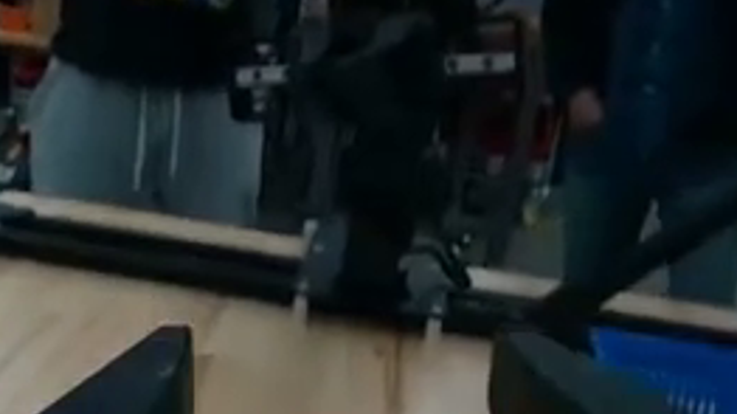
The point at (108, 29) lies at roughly 149.5 centimetres from the camera.
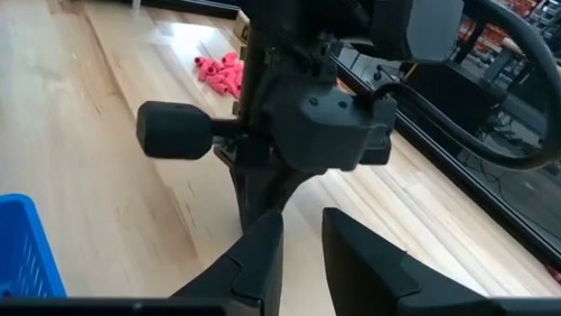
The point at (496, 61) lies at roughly 263.1 centimetres from the camera.
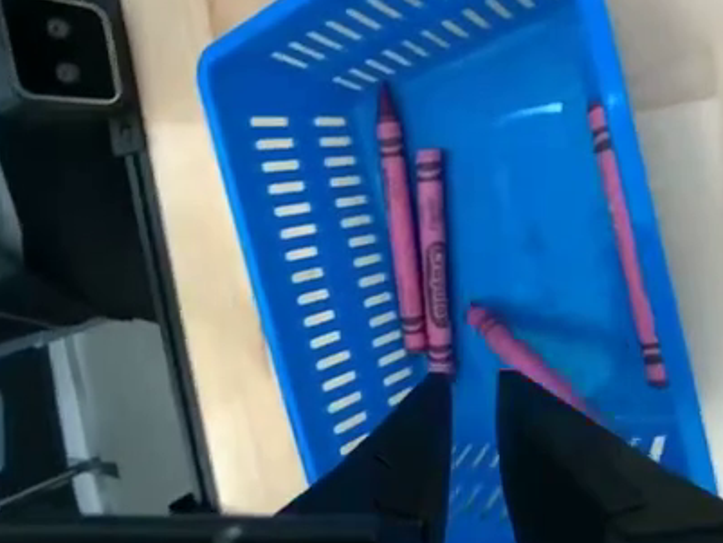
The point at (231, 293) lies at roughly 27.4 centimetres from the camera.
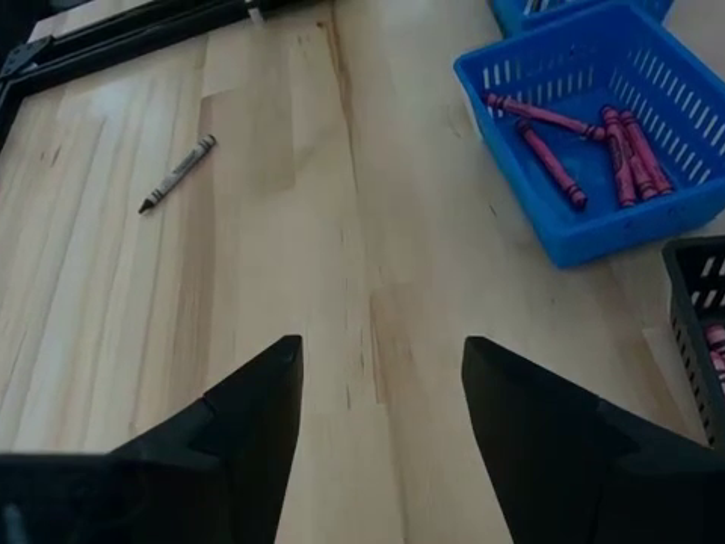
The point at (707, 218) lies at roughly 26.7 centimetres from the camera.
